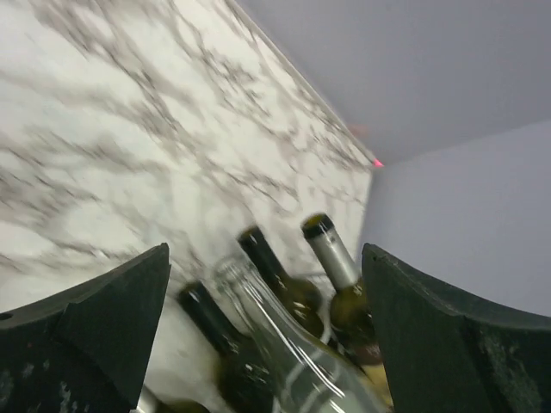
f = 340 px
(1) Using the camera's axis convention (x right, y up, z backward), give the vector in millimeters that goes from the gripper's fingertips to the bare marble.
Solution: (-128, 114, -227)
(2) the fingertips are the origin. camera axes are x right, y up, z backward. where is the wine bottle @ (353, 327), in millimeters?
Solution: (75, -89, -158)
